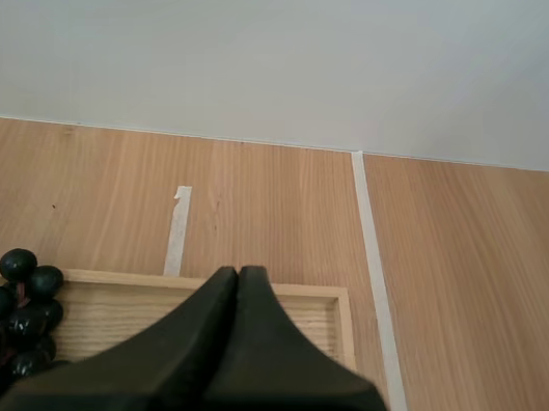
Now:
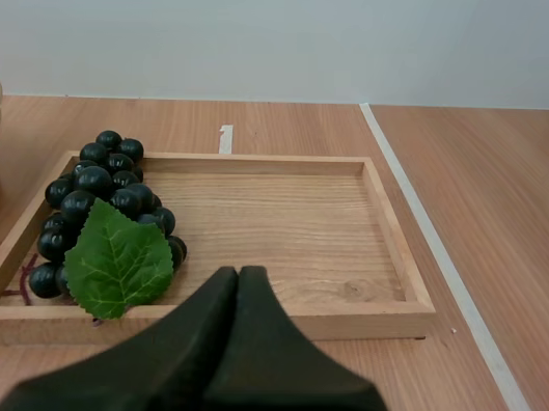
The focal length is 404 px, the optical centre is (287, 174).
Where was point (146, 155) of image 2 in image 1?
[70, 276]
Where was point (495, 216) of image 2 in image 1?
[474, 370]
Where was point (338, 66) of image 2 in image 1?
[332, 115]
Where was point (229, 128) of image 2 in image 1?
[187, 192]
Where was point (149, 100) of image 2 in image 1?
[92, 128]
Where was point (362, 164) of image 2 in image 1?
[335, 299]
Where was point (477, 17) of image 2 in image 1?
[519, 81]
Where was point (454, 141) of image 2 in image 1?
[451, 229]
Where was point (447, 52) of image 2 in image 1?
[470, 112]
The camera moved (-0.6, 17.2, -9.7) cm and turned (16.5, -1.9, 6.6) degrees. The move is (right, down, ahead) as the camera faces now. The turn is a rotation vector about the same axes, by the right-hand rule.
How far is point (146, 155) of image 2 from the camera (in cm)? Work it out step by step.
Match in image 1: (70, 276)
Lens distortion: small
Without the rotation = (70, 276) rotated by (-16.5, 1.9, -6.6) degrees = (81, 438)
Disparity in y = 438 - 155 = 283 px
Pixels from centre = 438 - 174 = 264 px
Depth = (focal length * move down - pixels from centre * move ahead) / disparity = (404 * 17.2 - 264 * (-9.7)) / 283 = (6948.8 - (-2560.8)) / 283 = 9509.6 / 283 = 33.6 cm
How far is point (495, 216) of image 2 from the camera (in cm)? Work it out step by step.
Match in image 1: (474, 370)
Lens distortion: small
Without the rotation = (474, 370) rotated by (-16.5, 1.9, -6.6) degrees = (566, 517)
Disparity in y = 517 - 216 = 301 px
Pixels from centre = 517 - 174 = 343 px
Depth = (focal length * move down - pixels from centre * move ahead) / disparity = (404 * 17.2 - 343 * (-9.7)) / 301 = (6948.8 - (-3327.1)) / 301 = 10275.9 / 301 = 34.1 cm
